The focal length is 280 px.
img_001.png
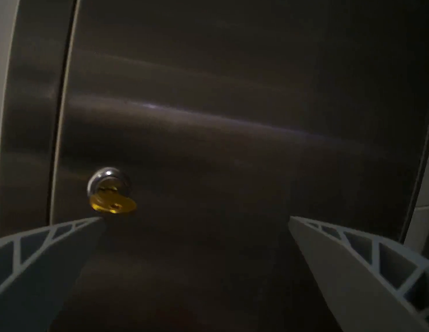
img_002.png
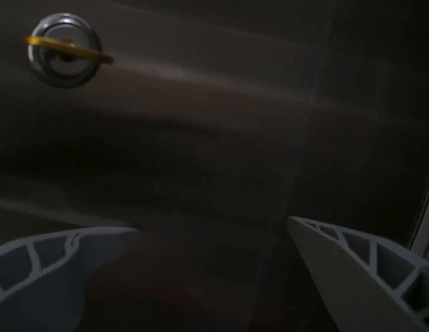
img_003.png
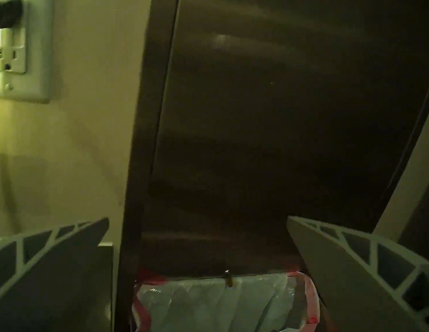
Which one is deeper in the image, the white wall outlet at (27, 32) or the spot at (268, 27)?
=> the spot at (268, 27)
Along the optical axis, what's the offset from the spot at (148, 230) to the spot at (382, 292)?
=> roughly -30.9 cm
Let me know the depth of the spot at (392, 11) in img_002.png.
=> roughly 16.0 cm
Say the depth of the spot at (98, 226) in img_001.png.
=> roughly 10.6 cm
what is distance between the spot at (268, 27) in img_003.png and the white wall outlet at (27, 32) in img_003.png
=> roughly 23.3 cm
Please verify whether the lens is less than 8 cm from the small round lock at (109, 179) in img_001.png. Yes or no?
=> no
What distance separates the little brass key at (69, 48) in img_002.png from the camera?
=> roughly 7.2 cm
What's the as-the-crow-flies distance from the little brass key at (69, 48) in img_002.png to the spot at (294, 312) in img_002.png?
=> roughly 22.5 cm
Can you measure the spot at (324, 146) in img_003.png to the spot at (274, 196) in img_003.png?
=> roughly 9.5 cm
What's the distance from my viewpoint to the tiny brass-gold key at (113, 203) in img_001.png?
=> roughly 13.8 cm
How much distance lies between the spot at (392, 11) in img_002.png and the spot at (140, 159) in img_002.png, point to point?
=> roughly 17.9 cm
